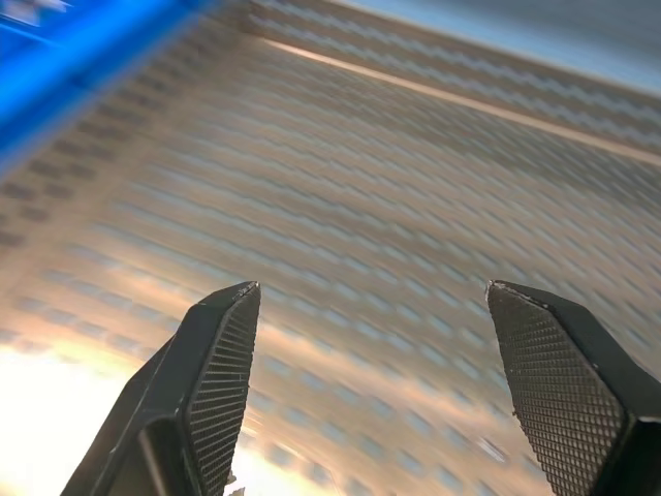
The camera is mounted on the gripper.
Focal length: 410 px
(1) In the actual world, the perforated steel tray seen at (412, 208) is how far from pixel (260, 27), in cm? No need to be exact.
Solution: About 25 cm.
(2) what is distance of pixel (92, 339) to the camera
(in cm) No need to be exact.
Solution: About 22 cm.
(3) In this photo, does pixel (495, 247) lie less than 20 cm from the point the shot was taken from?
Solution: No.
